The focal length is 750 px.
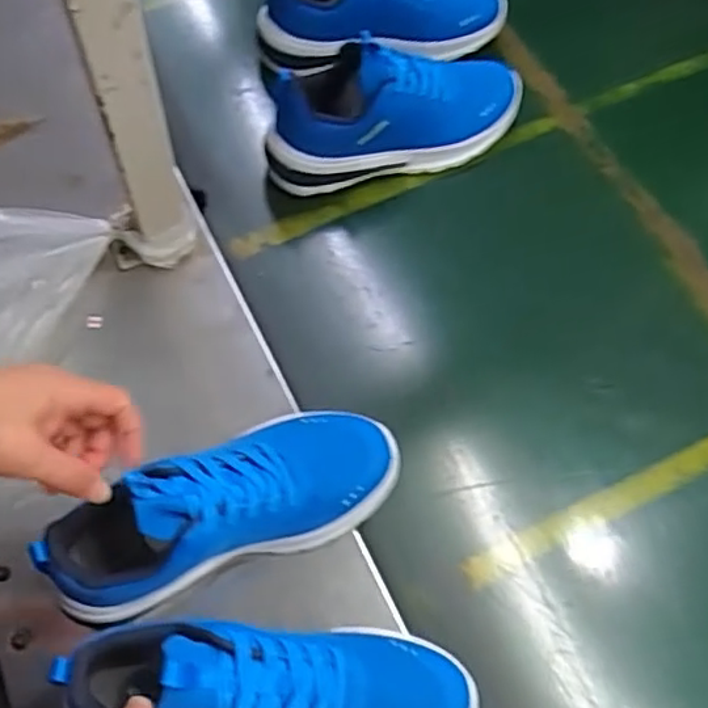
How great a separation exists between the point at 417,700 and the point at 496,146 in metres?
0.532

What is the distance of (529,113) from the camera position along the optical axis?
791 millimetres

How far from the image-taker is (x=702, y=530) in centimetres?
61.2

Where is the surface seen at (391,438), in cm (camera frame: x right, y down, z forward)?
(2.5, 6.2, 54.8)

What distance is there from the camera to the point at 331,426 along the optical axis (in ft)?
1.747

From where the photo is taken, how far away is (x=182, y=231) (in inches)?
24.76

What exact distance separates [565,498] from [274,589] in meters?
0.242

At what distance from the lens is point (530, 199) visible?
0.736 m

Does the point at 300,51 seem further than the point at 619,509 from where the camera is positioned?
Yes

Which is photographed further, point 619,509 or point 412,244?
point 412,244

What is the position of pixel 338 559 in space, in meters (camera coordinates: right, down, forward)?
(-0.012, 0.151, 0.551)

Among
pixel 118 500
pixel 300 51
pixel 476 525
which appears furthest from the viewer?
pixel 300 51

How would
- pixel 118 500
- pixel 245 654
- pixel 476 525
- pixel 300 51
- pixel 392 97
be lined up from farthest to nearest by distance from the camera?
pixel 300 51 > pixel 392 97 > pixel 476 525 > pixel 118 500 > pixel 245 654

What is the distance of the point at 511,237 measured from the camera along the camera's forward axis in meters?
0.715

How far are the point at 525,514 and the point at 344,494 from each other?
0.165 meters

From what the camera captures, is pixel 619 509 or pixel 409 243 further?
pixel 409 243

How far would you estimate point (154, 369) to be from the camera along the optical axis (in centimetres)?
61.2

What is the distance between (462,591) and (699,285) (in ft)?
1.154

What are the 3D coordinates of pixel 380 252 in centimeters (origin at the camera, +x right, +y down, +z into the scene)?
(2.3, -9.4, 70.9)

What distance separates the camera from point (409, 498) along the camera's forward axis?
0.595m

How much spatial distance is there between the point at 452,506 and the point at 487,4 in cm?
52.2

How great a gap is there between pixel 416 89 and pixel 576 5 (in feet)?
2.012

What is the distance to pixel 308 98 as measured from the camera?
65.3 centimetres
